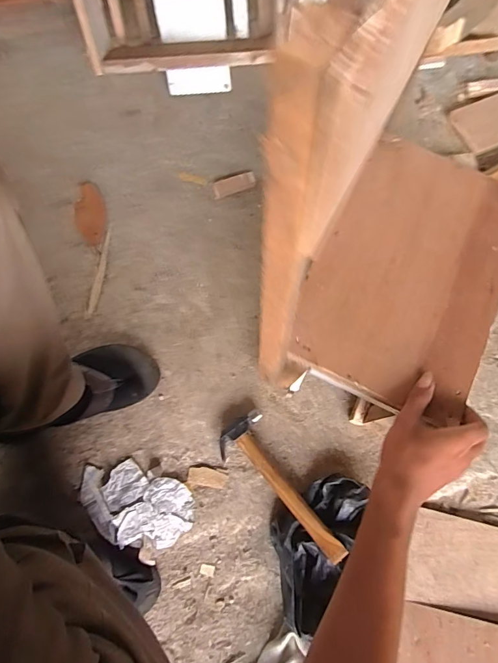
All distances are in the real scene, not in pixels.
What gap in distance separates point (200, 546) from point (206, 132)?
2.485ft

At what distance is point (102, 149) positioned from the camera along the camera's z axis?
805 mm

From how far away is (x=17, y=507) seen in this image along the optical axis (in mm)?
580

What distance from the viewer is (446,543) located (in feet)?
1.803

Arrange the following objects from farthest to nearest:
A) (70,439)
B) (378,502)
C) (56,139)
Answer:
(56,139)
(70,439)
(378,502)

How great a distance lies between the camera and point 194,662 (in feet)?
1.695

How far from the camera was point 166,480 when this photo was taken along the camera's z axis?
585 mm

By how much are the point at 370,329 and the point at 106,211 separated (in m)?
0.551

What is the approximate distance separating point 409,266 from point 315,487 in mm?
341

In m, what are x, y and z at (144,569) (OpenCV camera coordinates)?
(-0.151, 0.346, 0.533)

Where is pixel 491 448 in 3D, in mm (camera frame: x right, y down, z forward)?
(393, 192, 596)

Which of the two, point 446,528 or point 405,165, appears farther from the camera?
point 446,528

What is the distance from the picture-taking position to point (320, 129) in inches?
6.06

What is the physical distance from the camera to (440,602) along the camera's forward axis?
519 mm

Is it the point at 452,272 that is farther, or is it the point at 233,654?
the point at 233,654

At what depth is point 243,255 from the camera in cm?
72.0

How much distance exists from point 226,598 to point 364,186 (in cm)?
60.2

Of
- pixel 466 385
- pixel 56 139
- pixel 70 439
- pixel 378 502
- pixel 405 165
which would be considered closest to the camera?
pixel 378 502

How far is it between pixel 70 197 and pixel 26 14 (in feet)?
1.374

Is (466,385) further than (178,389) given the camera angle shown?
No

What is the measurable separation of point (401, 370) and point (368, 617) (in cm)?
24.4

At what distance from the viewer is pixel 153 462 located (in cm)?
60.0

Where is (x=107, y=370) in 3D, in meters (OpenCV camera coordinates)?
(-0.225, 0.066, 0.619)
